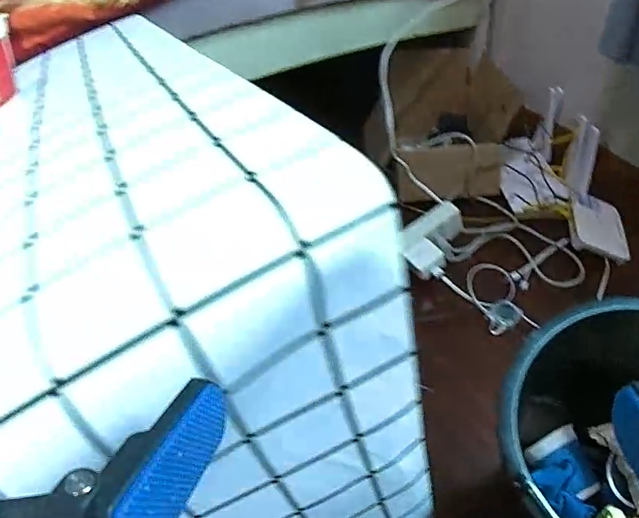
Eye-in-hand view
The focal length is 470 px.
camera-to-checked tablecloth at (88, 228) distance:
16.7 cm
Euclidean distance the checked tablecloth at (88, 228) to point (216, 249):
6.3 cm
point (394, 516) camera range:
28.1 cm
